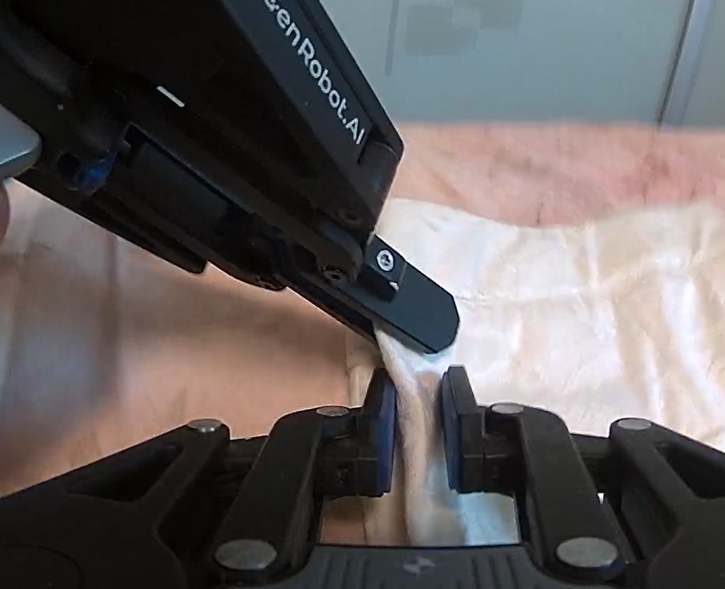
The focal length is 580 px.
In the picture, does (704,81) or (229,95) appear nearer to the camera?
(229,95)

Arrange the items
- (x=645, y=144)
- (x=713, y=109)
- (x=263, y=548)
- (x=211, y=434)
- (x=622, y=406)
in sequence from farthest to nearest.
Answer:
1. (x=713, y=109)
2. (x=645, y=144)
3. (x=622, y=406)
4. (x=211, y=434)
5. (x=263, y=548)

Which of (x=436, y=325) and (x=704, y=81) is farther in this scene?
(x=704, y=81)

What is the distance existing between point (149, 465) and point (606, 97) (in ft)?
2.791

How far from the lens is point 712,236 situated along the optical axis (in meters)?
0.203

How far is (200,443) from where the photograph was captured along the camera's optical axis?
0.281 feet

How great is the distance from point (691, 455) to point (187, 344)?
0.159 metres

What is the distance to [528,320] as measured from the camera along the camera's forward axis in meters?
0.174

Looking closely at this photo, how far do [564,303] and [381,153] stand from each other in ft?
0.287

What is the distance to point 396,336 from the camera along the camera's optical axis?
0.546 feet

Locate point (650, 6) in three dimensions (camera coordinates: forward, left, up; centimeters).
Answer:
(68.5, -40.8, 41.3)

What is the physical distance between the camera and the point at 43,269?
0.222 meters

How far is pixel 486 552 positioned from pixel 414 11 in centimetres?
68.8

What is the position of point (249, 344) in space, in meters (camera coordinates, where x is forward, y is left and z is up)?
(0.191, 0.038, -0.017)

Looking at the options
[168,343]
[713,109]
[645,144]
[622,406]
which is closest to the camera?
[622,406]

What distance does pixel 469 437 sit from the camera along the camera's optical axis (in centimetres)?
9.8

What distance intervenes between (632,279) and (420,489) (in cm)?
11.3

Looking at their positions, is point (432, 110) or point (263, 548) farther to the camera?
point (432, 110)

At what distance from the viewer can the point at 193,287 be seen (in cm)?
21.4

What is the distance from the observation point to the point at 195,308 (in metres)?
0.205

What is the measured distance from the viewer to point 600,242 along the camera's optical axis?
0.650ft

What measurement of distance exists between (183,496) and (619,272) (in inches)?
6.59

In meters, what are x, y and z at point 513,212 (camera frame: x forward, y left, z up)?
(0.260, -0.069, 0.038)
